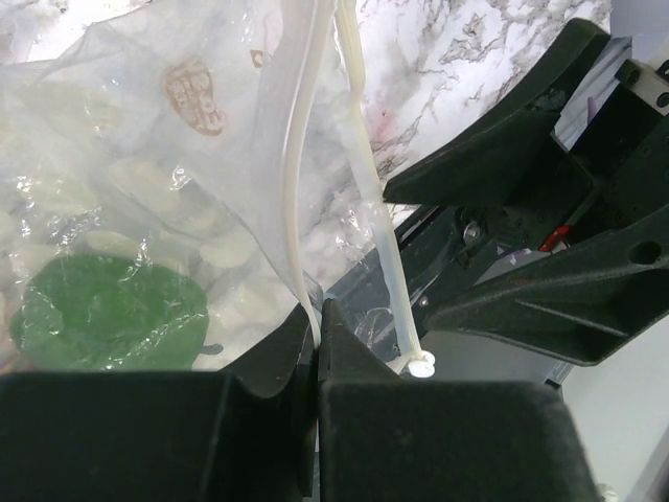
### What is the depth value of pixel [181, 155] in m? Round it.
0.26 meters

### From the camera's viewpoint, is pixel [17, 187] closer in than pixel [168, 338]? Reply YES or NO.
YES

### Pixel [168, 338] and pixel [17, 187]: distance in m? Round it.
0.13 meters

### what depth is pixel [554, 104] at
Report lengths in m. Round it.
0.20 meters

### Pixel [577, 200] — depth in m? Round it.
0.20 meters

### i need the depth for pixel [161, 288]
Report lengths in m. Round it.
0.27 meters

